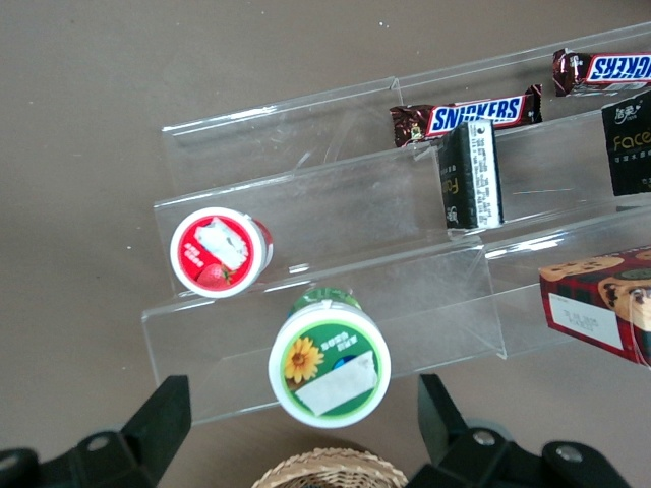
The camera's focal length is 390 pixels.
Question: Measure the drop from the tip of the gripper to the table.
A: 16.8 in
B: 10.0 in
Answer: B

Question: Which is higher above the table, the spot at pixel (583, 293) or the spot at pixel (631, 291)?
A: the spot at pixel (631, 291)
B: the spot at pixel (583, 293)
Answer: A

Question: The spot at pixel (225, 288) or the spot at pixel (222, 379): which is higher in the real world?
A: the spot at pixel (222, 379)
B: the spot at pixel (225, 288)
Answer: B

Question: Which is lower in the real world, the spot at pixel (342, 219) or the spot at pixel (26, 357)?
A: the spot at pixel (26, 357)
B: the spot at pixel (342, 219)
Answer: A

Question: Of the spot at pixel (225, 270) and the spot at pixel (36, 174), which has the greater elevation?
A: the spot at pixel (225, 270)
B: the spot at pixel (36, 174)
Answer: A

